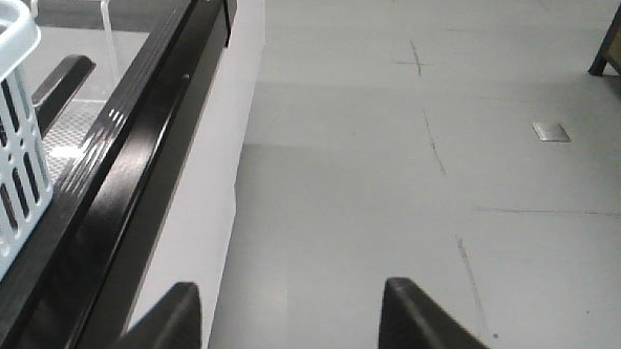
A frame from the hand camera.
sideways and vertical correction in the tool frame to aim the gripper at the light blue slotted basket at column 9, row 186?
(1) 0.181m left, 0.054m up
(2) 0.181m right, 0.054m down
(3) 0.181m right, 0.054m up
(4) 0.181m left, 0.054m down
4
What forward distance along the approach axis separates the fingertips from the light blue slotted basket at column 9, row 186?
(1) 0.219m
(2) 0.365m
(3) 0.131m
1
